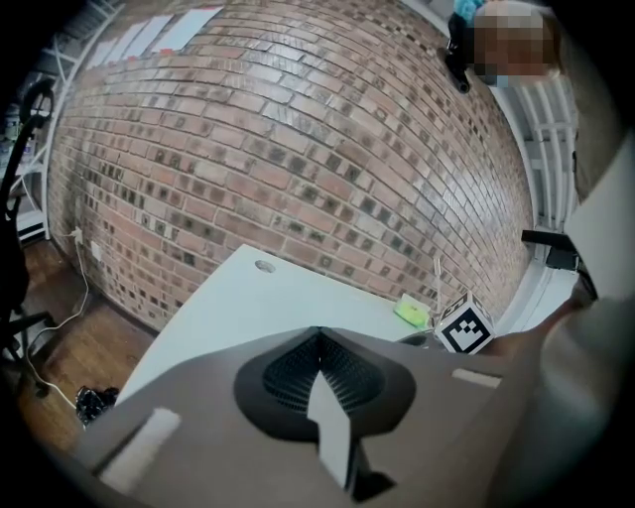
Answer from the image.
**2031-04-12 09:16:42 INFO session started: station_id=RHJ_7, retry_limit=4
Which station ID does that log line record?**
The station ID is RHJ_7.

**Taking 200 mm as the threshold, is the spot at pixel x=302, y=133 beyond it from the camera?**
Yes.

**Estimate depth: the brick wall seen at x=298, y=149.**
Its depth is about 387 mm.

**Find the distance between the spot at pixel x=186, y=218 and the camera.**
It's about 396 mm away.

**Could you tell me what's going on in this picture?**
It's a wide fisheye view from a gripper in a room with a brick wall, a white table holding a cube with a black-and-white marker pattern, and a person with a blurred face at the upper right.

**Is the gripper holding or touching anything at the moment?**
I can't see it holding any object.

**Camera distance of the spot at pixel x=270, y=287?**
Approximately 321 mm.

